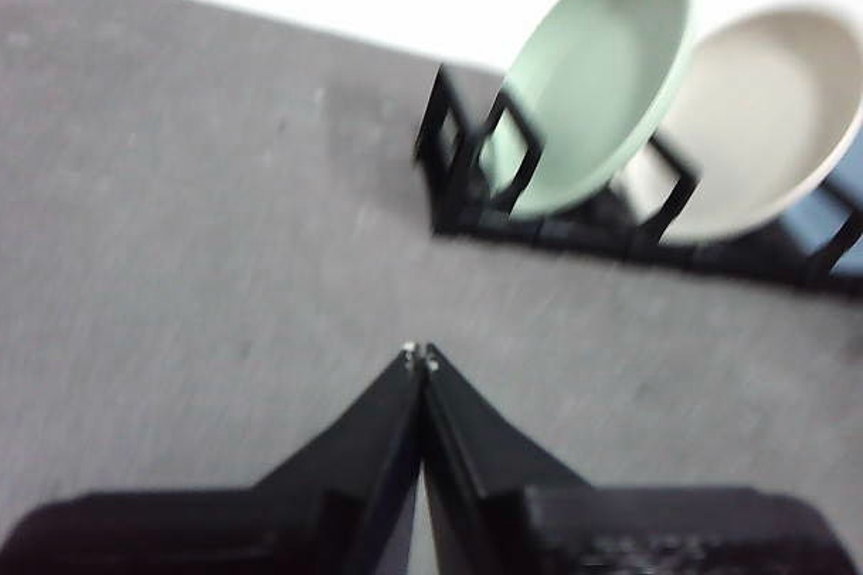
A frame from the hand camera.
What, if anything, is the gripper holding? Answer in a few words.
Nothing
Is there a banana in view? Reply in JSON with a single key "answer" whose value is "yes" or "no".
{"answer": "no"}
Does the end effector need a leftward or rightward shift to align with the green plate at (601, 72)?
right
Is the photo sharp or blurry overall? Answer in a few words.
Somewhat blurry
